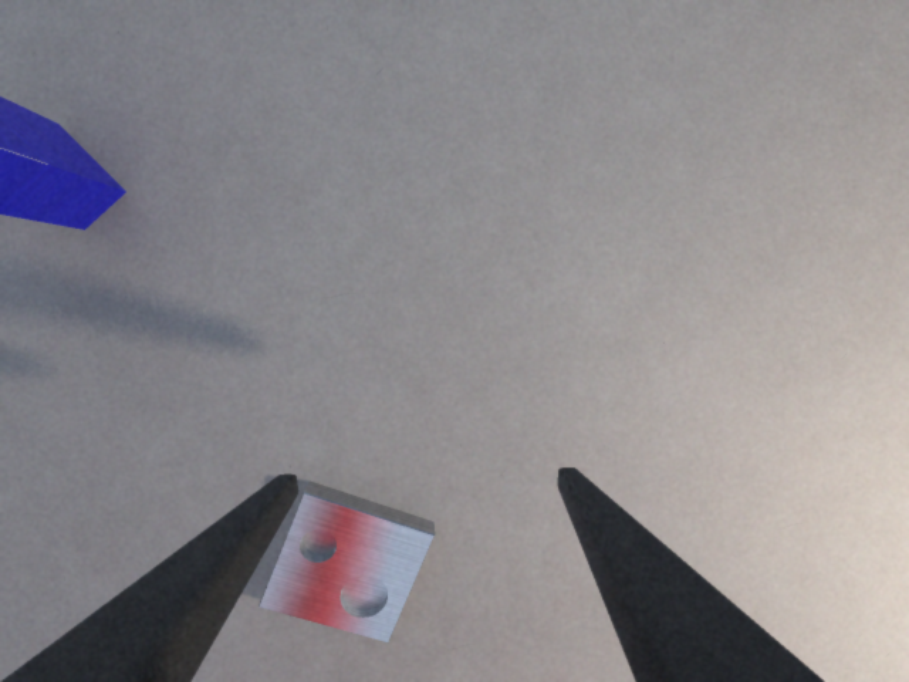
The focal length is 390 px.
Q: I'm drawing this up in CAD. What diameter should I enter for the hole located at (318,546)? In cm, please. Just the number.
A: 1.6
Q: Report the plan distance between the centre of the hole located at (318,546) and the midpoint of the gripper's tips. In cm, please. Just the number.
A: 7.1
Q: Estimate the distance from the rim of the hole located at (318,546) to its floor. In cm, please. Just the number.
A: 0.6
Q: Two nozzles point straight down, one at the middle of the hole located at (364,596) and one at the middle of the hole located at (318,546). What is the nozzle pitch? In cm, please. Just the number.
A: 3.3
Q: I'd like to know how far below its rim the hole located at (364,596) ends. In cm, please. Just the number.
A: 0.4
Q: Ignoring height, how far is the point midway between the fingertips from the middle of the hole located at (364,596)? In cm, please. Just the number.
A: 8.4
